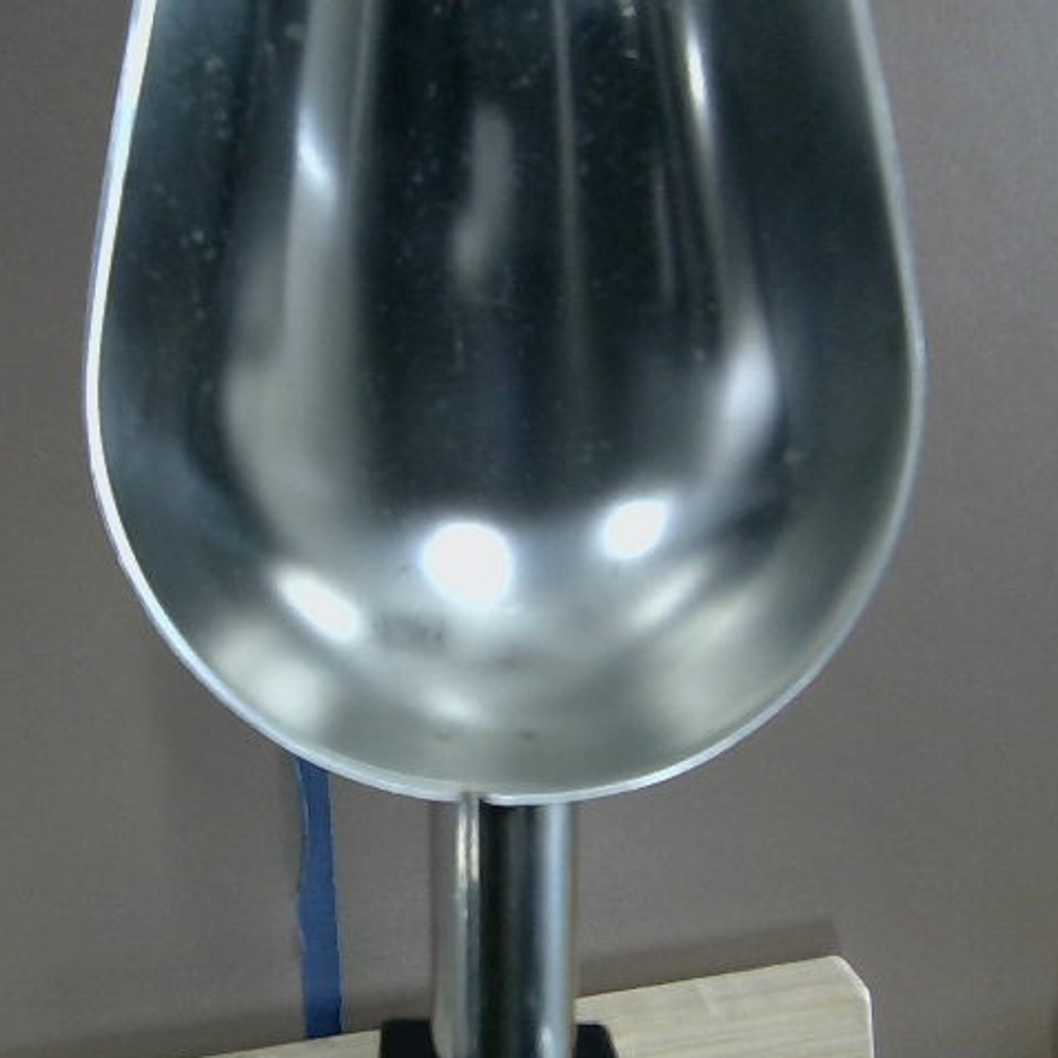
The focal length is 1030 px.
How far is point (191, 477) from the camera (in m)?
0.138
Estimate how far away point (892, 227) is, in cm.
15.7
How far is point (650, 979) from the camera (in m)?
0.271
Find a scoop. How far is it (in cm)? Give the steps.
Pixel: (502, 382)
Endpoints: (109, 531), (894, 531)
Size in the image = 894 - 109 = 785 px
True size ≈ 10.8 cm
Distance from the camera = focal length × true size / size in the image = 1030 × 10.8 / 785 = 14.2 cm
